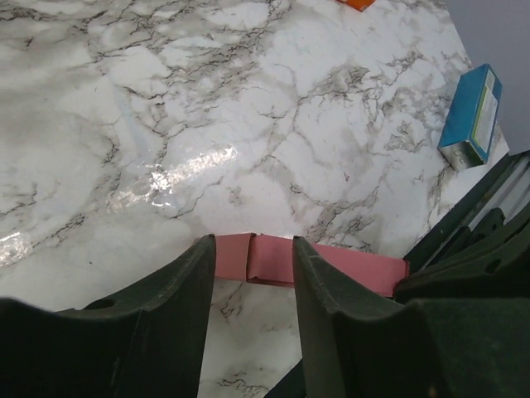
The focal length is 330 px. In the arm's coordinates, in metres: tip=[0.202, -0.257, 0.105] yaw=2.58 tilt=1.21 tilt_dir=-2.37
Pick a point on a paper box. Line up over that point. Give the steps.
Paper box: at (273, 259)
Spot straight below the gripper: (236, 248)
Offset right in the image ≈ 0.018 m
Offset up in the image ≈ -0.005 m
Image right, in the arm's axes = (cos(yaw), sin(yaw)) = (cos(2.58), sin(2.58)) = (-0.846, 0.533)
Image up, in the arm's axes = (-sin(yaw), cos(yaw)) = (-0.533, -0.846)
Move = offset right · image right + offset up · image up = 0.018 · (-0.846, 0.533) + (-0.005) · (-0.533, -0.846) = (-0.013, 0.014) m
Target = tip + move = (0.202, -0.257) + (-0.013, 0.014) = (0.189, -0.243) m
Distance to move = √((-0.013)² + 0.014²) = 0.019 m
Lined up before the move (within 0.02 m)? 0.019 < 0.02, so yes
